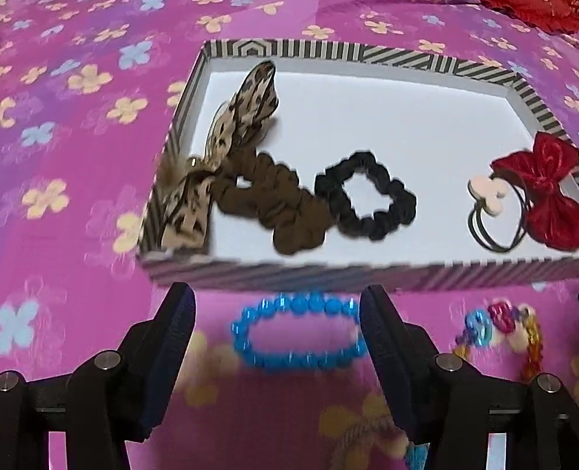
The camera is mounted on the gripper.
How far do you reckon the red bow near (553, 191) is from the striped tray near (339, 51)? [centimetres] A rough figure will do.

The distance is about 23 cm.

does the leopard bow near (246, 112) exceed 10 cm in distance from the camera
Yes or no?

yes

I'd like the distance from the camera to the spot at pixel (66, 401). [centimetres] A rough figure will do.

That's 7 cm.

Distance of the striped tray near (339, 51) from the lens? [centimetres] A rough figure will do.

30 cm or so.

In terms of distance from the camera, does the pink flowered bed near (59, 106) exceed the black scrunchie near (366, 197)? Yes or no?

yes

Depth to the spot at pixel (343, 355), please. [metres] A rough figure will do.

About 0.18 m.

